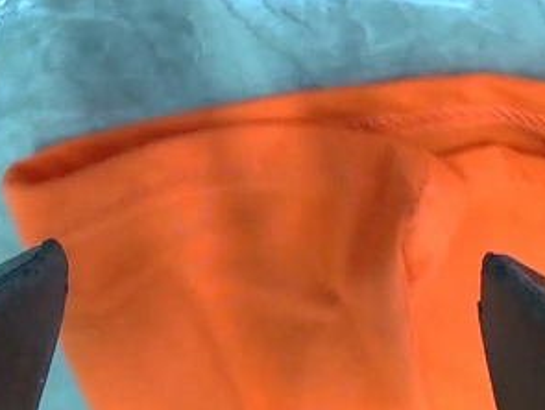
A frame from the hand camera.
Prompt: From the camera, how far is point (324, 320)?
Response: Around 8.8 inches.

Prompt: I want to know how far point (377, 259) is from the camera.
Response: Around 8.3 inches.

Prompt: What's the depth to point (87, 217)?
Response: Around 7.8 inches.

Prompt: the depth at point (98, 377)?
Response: Around 8.6 inches.

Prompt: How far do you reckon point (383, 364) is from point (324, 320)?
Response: Around 1.0 inches.

